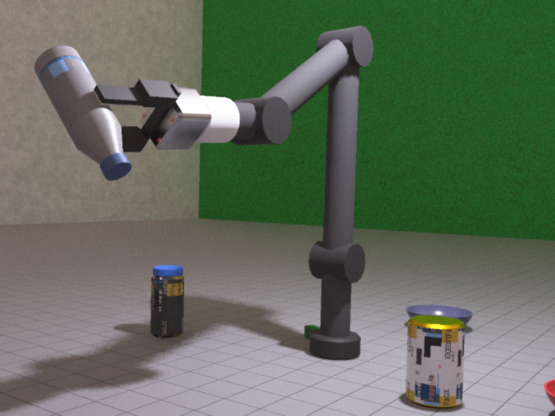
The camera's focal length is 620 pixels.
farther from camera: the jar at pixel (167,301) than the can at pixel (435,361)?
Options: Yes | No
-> Yes
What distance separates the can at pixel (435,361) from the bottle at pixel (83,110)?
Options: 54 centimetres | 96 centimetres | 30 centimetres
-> 54 centimetres
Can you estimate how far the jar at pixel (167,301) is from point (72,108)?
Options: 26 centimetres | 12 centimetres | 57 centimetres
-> 57 centimetres
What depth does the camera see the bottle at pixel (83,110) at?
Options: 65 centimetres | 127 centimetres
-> 65 centimetres
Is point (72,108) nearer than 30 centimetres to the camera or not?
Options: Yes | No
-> No
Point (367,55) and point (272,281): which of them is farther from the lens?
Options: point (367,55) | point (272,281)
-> point (272,281)
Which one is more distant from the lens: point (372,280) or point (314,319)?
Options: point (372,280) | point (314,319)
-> point (372,280)
